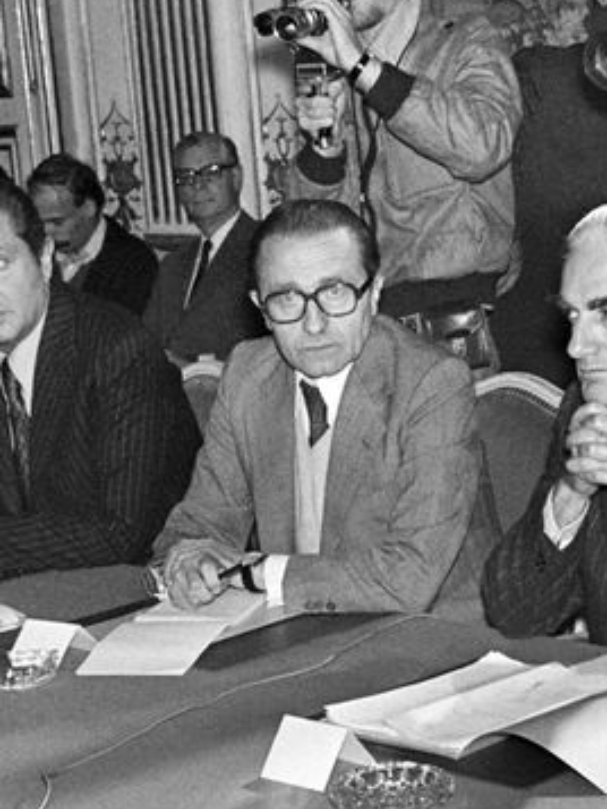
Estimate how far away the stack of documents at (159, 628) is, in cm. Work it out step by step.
Edges: (93, 646), (264, 614)
Physical size ≈ 23.4 cm
Apparent size = √((264 − 93)² + (646 − 614)²) = 174 px
Focal length ≈ 1940 px
Depth = focal length × physical size / apparent size = 1940 × 23.4 / 174 = 260.9 cm
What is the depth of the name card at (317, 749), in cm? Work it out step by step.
Edges: (272, 740), (375, 763)
Physical size ≈ 11.1 cm
Apparent size = √((375 − 272)² + (763 − 740)²) = 106 px
Depth = focal length × physical size / apparent size = 1940 × 11.1 / 106 = 203.2 cm
